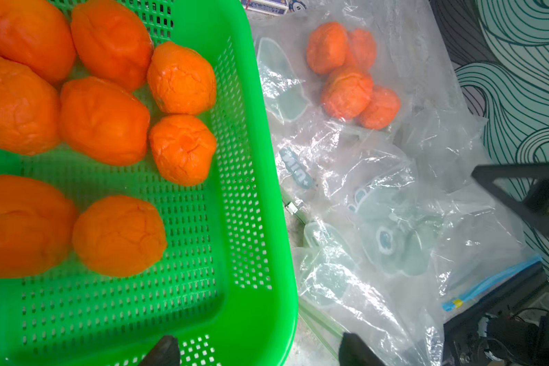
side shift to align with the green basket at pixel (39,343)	left 18.5 cm
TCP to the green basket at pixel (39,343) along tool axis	6.3 cm
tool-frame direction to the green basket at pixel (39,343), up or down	down
